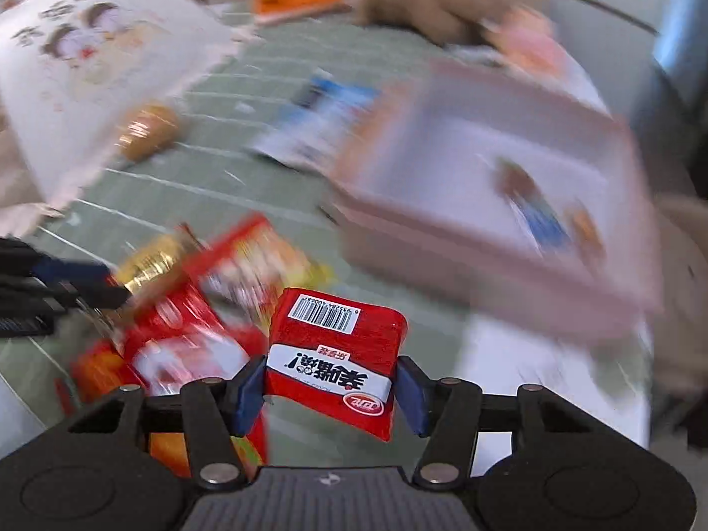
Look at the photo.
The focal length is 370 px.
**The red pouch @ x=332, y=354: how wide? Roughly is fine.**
43 millimetres.

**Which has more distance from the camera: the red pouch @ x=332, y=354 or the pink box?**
The pink box.

